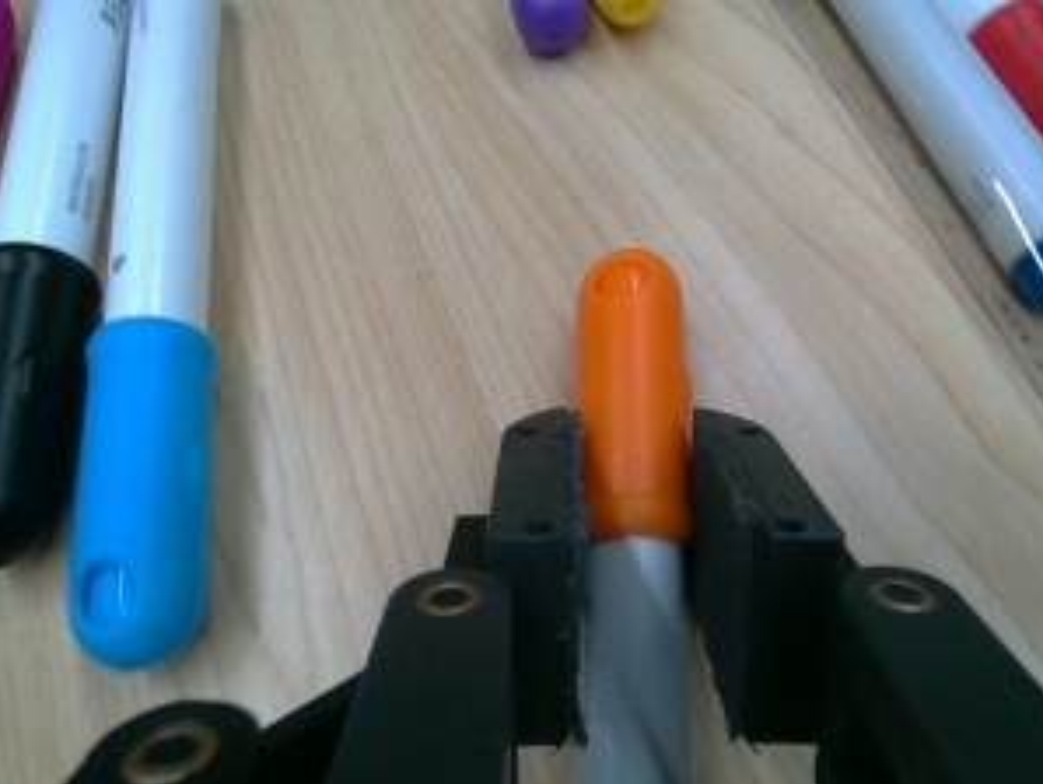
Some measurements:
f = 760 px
Query: Going sideways from the right border of the picture to the orange-capped marker at <635, 400>, would the path cross the blue-capped marker at <141, 533>'s horizontal position?
Result: No.
Query: If this image were split down the middle into two tiles, which tile would hold the blue-capped marker at <141, 533>, left or right?
Result: Left.
